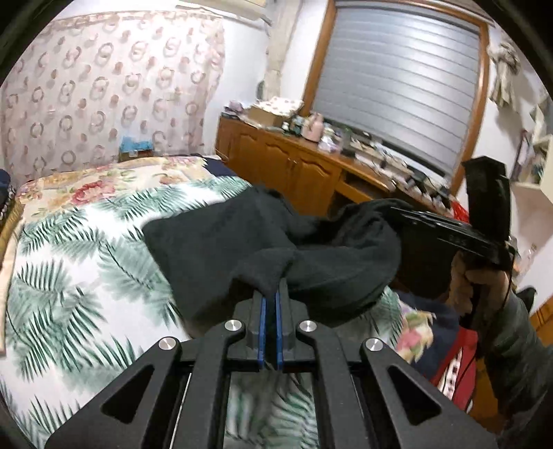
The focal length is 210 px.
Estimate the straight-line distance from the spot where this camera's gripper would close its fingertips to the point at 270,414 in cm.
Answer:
13.0

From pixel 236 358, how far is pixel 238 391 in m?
0.136

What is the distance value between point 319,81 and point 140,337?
2226mm

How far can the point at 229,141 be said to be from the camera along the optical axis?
2.035m

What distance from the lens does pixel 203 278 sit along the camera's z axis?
225 millimetres

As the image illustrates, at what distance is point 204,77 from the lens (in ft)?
5.376

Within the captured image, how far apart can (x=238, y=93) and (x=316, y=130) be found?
42.58 inches

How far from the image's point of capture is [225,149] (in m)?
2.110

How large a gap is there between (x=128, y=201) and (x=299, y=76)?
2.087 metres

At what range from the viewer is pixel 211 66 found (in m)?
1.595

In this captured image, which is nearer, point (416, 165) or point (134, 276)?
point (134, 276)

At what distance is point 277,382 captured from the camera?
0.169m

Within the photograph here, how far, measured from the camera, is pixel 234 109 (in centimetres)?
190.7

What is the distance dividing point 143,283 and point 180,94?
2.099 meters

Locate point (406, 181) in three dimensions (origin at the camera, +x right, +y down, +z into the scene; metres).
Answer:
(0.878, -0.336, 1.156)

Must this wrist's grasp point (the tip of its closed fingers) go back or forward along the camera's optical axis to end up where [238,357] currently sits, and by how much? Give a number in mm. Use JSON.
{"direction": "back", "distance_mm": 66}

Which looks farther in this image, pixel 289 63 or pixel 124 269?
pixel 289 63

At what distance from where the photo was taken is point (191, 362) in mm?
62

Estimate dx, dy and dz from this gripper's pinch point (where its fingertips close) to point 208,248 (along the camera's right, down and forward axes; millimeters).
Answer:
(-79, -16, 129)

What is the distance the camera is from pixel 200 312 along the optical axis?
0.623 ft

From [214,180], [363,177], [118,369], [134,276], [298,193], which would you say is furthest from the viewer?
[298,193]

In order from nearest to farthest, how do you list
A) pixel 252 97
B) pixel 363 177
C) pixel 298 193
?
pixel 363 177 → pixel 298 193 → pixel 252 97

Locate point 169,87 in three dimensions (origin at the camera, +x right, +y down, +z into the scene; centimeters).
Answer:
(-95.6, -136.9, 150.4)

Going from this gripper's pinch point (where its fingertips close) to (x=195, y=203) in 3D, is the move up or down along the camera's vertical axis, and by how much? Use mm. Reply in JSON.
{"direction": "up", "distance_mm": 91}

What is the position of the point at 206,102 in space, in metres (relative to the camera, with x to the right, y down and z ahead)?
(-0.662, -1.337, 1.822)

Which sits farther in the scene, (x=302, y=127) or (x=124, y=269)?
(x=302, y=127)

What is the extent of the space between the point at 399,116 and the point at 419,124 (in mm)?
178
